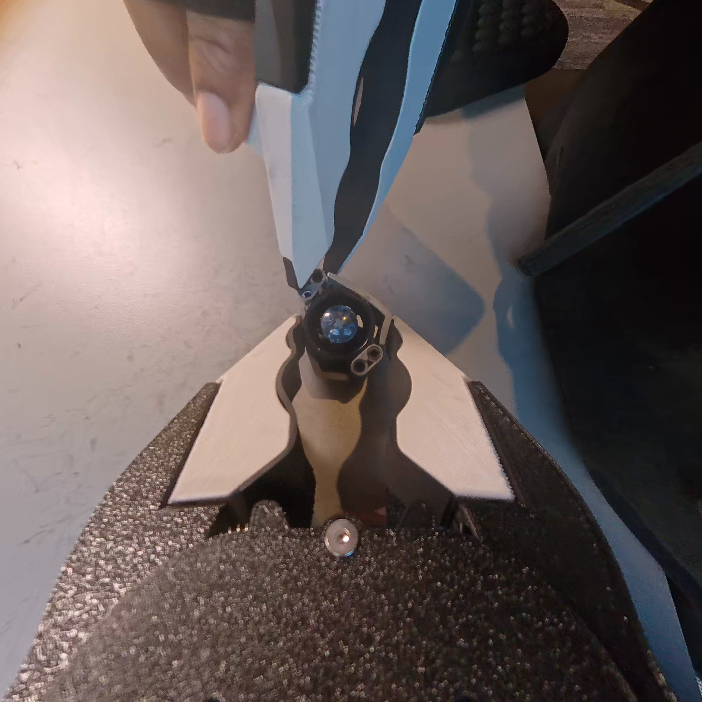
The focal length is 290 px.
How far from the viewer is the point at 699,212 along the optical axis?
0.103 m

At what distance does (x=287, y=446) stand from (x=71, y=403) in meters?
0.135

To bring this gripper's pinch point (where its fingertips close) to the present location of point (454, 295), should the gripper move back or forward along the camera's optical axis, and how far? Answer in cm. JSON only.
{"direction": "forward", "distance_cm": 2.0}

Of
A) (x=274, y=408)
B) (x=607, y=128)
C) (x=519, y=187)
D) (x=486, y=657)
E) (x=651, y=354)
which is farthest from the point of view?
(x=519, y=187)

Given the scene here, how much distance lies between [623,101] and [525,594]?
223mm

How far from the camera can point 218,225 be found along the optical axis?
0.174 metres

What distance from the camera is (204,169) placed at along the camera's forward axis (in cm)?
18.4

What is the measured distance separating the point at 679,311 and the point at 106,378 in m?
0.248

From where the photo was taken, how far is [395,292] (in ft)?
0.558

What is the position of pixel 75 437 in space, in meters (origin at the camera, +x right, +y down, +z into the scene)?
(-0.128, 0.040, 0.137)

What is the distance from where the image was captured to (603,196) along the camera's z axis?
0.467 ft

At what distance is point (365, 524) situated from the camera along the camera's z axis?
0.444 feet

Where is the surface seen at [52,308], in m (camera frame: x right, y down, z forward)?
(-0.155, -0.022, 0.153)

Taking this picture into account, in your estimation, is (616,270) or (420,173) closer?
(616,270)

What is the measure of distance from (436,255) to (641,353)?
107 mm

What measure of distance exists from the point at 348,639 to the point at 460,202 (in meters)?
0.215

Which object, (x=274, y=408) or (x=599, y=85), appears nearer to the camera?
(x=274, y=408)

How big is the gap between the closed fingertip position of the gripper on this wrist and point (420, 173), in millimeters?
122

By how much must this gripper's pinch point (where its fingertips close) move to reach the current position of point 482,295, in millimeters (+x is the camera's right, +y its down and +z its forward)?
(78, -18, 21)

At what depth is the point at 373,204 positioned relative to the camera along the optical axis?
117mm

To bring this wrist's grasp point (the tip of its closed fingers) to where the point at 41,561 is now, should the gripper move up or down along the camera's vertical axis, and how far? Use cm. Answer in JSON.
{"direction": "down", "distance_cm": 10.2}

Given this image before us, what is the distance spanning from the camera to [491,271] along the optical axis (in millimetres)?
179

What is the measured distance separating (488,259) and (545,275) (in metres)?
0.032

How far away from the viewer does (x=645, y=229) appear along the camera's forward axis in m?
0.120

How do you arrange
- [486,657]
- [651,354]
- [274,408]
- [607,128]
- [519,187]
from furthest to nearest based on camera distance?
[519,187]
[607,128]
[651,354]
[274,408]
[486,657]

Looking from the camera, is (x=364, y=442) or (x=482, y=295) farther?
(x=482, y=295)

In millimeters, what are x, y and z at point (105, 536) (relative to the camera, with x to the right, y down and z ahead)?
(-46, 35, 55)
